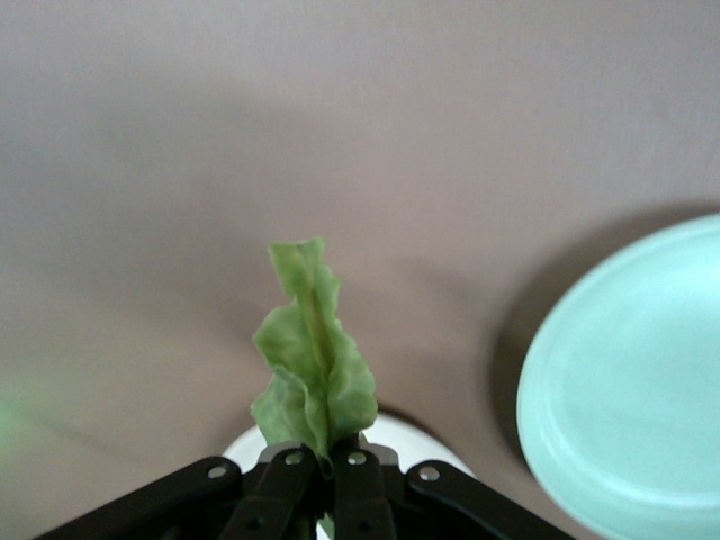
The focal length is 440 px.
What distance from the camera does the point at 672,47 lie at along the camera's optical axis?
0.19m

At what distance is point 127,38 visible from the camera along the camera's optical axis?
23.2 cm

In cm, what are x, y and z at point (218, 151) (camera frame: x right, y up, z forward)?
(-8.1, 6.9, 24.3)

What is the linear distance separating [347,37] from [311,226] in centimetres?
9.8

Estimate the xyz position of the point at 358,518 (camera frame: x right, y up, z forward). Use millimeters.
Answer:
(-1, -49, 87)

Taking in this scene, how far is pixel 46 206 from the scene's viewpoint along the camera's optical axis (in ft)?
0.89

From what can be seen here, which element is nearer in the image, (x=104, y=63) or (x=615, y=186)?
(x=615, y=186)

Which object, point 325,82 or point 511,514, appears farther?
point 325,82

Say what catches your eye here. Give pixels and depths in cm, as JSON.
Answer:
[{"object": "green plate", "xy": [630, 395], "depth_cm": 23.1}, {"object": "lettuce", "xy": [313, 361], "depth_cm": 13.3}]

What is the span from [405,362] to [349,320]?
0.140ft

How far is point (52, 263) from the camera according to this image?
0.28 metres

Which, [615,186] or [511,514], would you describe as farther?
[615,186]

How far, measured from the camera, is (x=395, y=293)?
250 millimetres

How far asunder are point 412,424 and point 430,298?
0.278 ft

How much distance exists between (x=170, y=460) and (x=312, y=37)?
299 millimetres

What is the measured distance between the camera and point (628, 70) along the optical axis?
0.20 metres

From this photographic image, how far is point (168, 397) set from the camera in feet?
0.99

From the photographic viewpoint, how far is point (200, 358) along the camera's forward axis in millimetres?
287
